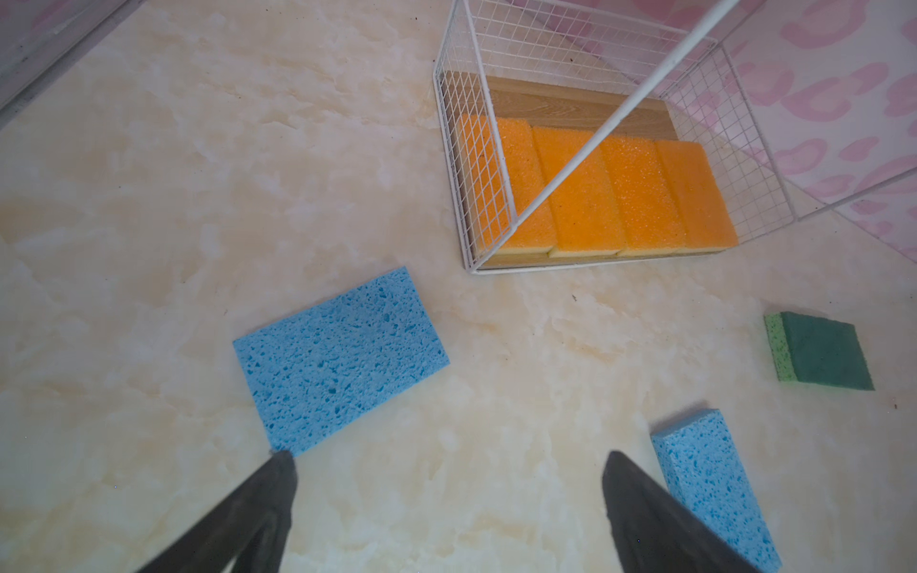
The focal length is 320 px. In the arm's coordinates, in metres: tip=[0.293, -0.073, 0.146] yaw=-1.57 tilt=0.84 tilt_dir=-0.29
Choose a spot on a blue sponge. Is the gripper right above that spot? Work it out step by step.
Blue sponge: pixel (348, 353)
Going straight down, the gripper lands at: (382, 434)
Error right in the image: about -0.027 m
Error up in the image: about 0.049 m
Image right, in the arm's axes = (cos(yaw), sin(yaw)) = (cos(-1.57), sin(-1.57)) = (0.001, -1.000)
Image up, in the arm's axes = (-sin(yaw), cos(yaw)) = (1.000, 0.001)
Move = error right * image right + error up * image up = -0.027 * (0.001, -1.000) + 0.049 * (1.000, 0.001) = (0.049, 0.027) m
Goal = tip + move = (0.293, -0.073) + (0.049, 0.027) = (0.342, -0.046) m
Distance to move = sqrt(0.049^2 + 0.027^2) = 0.056 m
Lined up (within 0.02 m)? 0.056 >= 0.02, so no
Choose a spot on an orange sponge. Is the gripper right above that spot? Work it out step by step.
Orange sponge: pixel (654, 228)
Going straight down, the gripper lands at: (382, 434)
Error right in the image: about 0.240 m
Error up in the image: about 0.163 m
Image right, in the arm's axes = (cos(yaw), sin(yaw)) = (cos(-1.57), sin(-1.57)) = (0.001, -1.000)
Image up, in the arm's axes = (-sin(yaw), cos(yaw)) = (1.000, 0.001)
Move = error right * image right + error up * image up = 0.240 * (0.001, -1.000) + 0.163 * (1.000, 0.001) = (0.163, -0.240) m
Goal = tip + move = (0.293, -0.073) + (0.163, -0.240) = (0.456, -0.313) m
Distance to move = sqrt(0.163^2 + (-0.240)^2) = 0.290 m
Lined up (within 0.02 m)? 0.290 >= 0.02, so no
